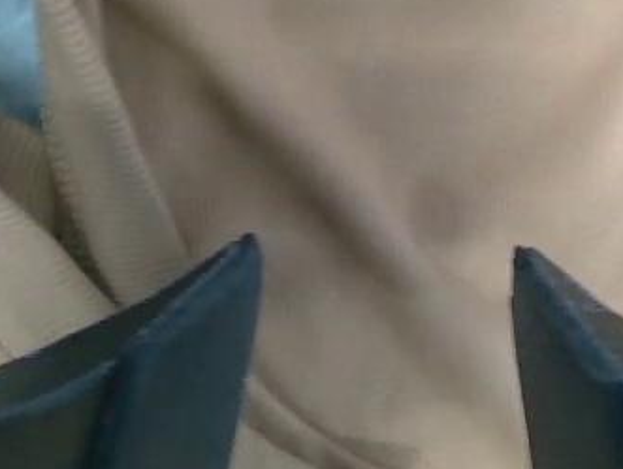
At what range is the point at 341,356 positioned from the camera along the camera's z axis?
19.1cm

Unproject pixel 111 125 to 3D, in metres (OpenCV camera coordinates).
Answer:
(-0.035, -0.020, 0.137)

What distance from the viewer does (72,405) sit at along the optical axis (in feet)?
0.24

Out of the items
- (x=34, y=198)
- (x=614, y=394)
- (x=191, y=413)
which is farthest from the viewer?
(x=34, y=198)

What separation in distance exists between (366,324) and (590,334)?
0.10 m

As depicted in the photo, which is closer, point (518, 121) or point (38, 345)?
point (38, 345)

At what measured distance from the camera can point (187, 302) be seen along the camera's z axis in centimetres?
11.1

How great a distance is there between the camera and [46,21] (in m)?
0.13

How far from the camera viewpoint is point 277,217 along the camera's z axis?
0.17 meters

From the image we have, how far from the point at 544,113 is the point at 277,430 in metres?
0.11

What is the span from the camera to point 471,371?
203 mm

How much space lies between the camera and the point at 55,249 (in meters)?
0.14

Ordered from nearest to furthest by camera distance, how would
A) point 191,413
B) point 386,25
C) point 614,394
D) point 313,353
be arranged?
1. point 614,394
2. point 191,413
3. point 386,25
4. point 313,353

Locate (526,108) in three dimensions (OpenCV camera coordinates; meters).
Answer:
(0.056, -0.033, 0.186)

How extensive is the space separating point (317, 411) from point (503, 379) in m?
0.05

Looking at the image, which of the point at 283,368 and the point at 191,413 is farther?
the point at 283,368

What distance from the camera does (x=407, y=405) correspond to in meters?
0.20

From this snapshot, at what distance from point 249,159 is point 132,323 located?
7.1 centimetres

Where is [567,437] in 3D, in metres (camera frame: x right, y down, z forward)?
(0.034, 0.027, 0.095)

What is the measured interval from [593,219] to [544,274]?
9.3 centimetres

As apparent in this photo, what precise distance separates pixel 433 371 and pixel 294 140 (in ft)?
0.25

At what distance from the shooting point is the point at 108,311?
0.15m
